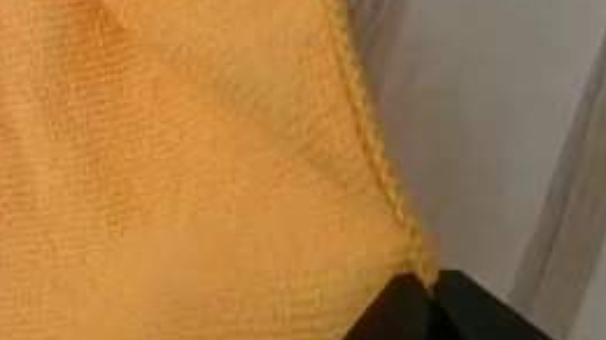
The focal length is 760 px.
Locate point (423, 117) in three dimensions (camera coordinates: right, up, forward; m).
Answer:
(0.028, 0.012, 0.175)

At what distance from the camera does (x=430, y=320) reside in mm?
88

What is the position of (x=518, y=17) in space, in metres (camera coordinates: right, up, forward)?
(0.050, 0.035, 0.172)

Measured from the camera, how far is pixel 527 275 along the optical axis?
0.176m

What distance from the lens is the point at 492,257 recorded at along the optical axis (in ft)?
0.579

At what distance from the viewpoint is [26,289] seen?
0.564 ft

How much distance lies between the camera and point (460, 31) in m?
0.173

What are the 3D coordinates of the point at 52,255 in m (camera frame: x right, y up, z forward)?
(-0.055, -0.019, 0.171)

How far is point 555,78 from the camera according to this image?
17.3 centimetres

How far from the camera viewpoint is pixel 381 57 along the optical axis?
0.174 metres

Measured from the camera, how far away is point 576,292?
177mm

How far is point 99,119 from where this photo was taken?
166mm
